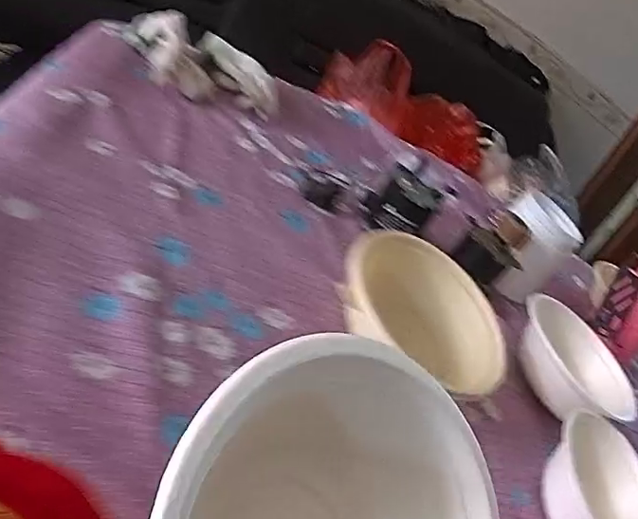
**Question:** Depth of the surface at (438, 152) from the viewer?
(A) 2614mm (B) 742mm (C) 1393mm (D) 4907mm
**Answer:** C

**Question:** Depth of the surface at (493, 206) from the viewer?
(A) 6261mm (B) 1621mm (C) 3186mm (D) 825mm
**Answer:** D

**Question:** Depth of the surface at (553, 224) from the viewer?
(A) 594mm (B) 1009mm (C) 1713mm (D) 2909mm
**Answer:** A

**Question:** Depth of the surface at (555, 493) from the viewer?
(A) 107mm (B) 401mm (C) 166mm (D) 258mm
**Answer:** B

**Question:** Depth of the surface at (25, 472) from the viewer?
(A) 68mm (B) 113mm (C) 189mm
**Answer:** C

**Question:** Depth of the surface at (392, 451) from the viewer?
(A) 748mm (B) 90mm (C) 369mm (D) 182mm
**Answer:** D

